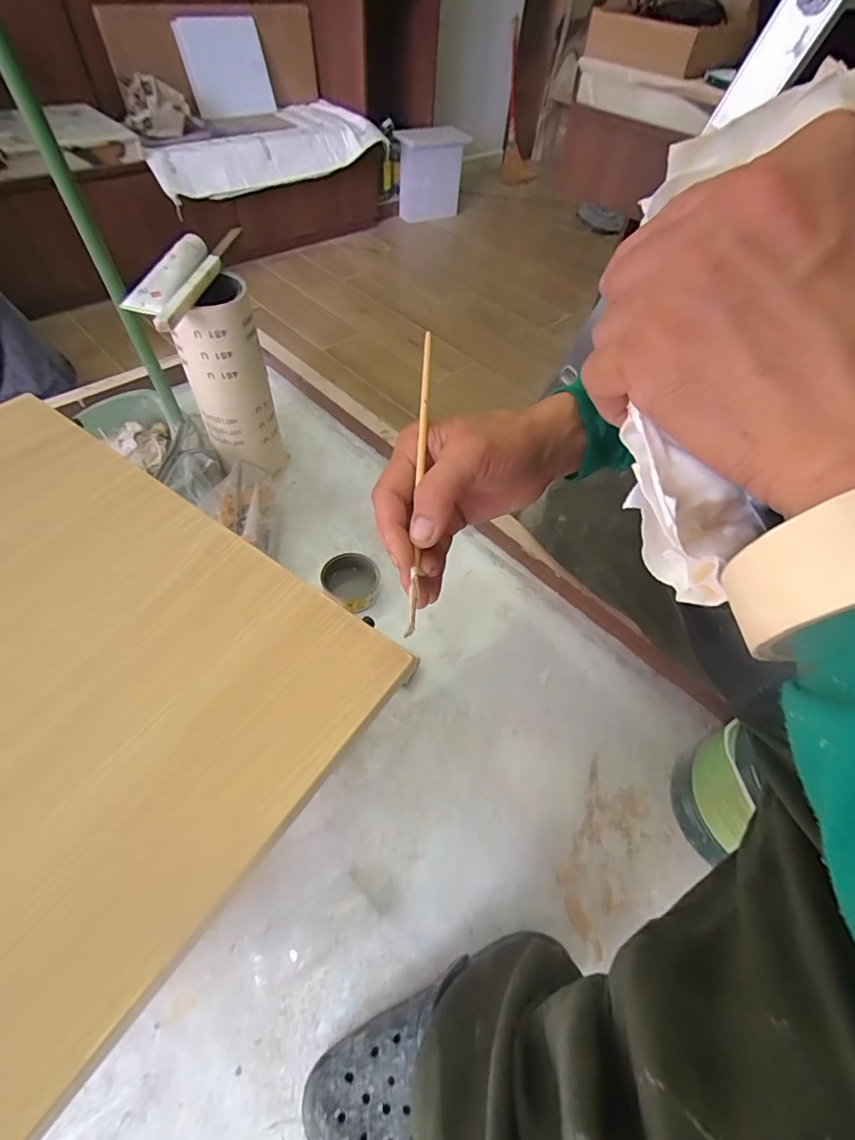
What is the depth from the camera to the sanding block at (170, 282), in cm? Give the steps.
Opposite edges: (201, 238), (131, 313)
Actual size parallel to the image plane: about 13.0 cm
Size in pixels = sqrt((201 - 131)^2 + (313 - 238)^2) = 103 px
Focal length: about 480 px
Depth = focal length * actual size / size in pixels = 480 * 13.0 / 103 = 60.6 cm
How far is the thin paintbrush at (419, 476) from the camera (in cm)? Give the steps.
Opposite edges: (428, 331), (411, 635)
Actual size parallel to the image plane: about 17.3 cm
Size in pixels = sqrt((428 - 411)^2 + (635 - 331)^2) = 304 px
Depth = focal length * actual size / size in pixels = 480 * 17.3 / 304 = 27.3 cm
